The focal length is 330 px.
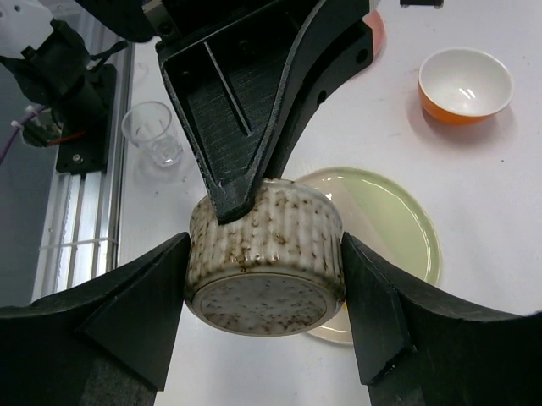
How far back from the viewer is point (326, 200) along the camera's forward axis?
142mm

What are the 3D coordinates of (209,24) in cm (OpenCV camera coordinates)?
(-3.1, -8.0, 14.9)

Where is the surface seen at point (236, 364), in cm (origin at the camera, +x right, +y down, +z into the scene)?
(-4.4, 17.4, 35.3)

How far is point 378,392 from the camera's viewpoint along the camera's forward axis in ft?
0.314

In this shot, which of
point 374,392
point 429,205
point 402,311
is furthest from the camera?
point 429,205

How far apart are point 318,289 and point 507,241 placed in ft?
1.211

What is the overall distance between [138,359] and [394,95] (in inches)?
19.29

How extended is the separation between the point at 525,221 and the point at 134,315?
17.83 inches

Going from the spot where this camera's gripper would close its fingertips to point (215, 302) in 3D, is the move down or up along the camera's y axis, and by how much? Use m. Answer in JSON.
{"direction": "down", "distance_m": 0.020}

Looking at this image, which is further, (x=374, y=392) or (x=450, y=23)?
(x=450, y=23)

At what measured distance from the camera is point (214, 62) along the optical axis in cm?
14.6

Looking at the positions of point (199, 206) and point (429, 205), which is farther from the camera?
point (429, 205)

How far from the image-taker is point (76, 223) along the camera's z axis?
0.435 meters

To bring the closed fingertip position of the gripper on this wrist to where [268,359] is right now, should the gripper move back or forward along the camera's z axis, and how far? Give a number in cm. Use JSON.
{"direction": "forward", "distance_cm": 20.3}

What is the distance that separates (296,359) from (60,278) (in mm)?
300

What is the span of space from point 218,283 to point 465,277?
0.351 meters

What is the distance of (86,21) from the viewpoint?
602 millimetres

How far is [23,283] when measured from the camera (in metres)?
0.407

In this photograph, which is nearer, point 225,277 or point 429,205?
point 225,277

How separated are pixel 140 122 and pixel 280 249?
388mm

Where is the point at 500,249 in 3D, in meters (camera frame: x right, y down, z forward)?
(0.259, 0.056, 0.383)

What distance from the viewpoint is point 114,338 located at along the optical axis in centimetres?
8.2

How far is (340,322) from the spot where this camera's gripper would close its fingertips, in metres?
0.247

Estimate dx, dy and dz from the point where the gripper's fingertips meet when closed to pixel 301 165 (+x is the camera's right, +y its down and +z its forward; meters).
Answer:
(0.038, -0.066, 0.299)

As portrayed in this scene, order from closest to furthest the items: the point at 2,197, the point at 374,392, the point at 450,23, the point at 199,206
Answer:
the point at 374,392
the point at 199,206
the point at 2,197
the point at 450,23

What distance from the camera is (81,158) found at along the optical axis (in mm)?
464

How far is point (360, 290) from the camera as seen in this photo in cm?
11.6
